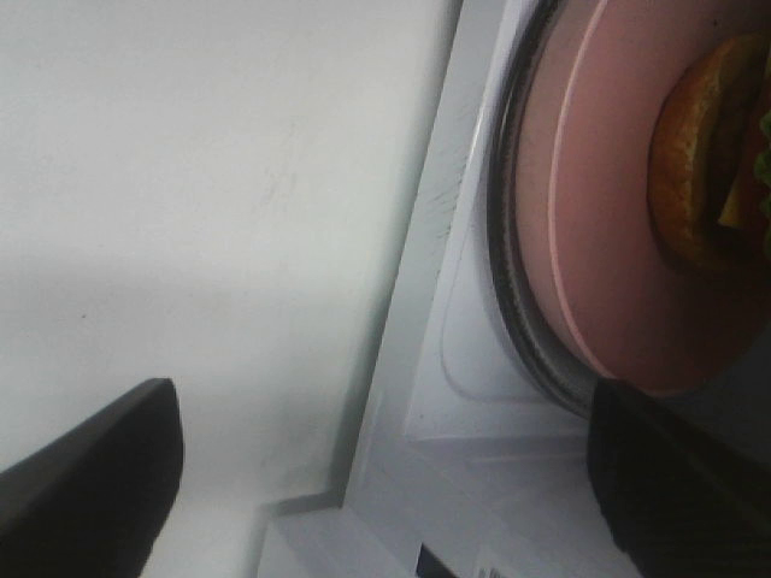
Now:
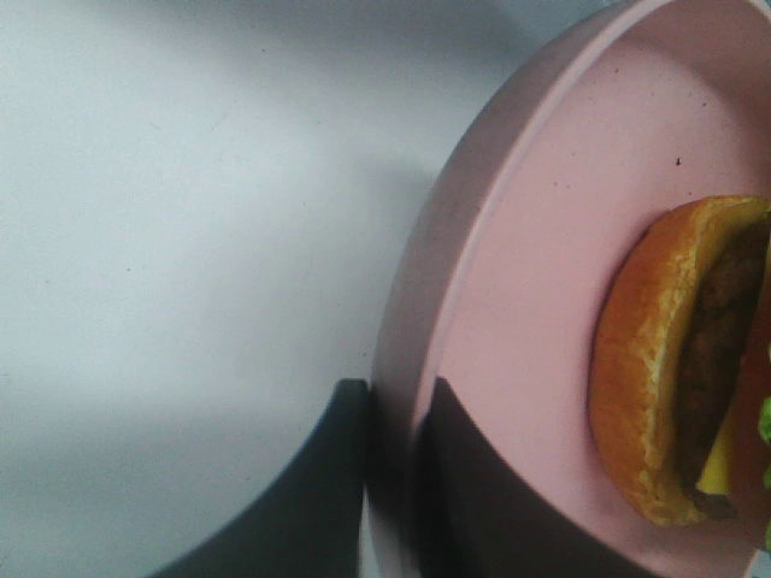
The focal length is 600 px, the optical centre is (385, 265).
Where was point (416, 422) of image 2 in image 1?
on the gripper
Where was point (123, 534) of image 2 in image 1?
out of view
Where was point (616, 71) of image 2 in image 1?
out of view
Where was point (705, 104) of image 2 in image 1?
out of view
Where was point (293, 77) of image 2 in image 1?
out of view
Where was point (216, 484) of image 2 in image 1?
out of view
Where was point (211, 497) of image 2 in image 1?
out of view
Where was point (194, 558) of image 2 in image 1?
on the gripper
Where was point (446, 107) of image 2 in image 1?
out of view
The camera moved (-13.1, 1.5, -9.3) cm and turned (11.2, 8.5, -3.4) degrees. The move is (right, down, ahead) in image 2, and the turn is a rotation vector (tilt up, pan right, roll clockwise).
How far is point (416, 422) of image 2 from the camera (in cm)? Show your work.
Match in image 1: it moves with the camera, so can't triangulate
Depth by eye ≈ 9.7 cm
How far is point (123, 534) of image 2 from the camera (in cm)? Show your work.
Match in image 1: out of view, so can't triangulate
Depth by eye ≈ 21.3 cm
